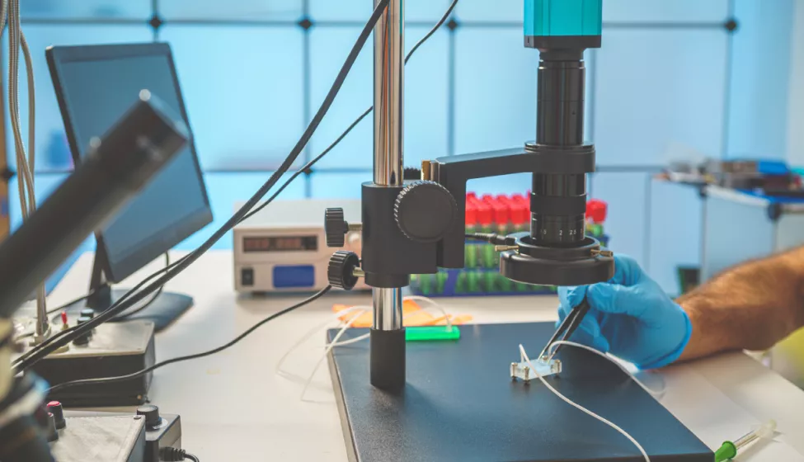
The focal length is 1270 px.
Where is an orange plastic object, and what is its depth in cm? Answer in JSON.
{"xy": [408, 317], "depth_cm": 148.8}
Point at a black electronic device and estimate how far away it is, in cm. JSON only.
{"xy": [165, 194], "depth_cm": 152.9}
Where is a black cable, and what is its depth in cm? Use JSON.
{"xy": [189, 357], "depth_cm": 128.0}
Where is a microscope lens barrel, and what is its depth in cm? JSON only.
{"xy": [560, 133], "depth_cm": 110.3}
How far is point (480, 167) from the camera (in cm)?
113.2
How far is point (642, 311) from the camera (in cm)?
128.5
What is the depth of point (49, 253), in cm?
76.6
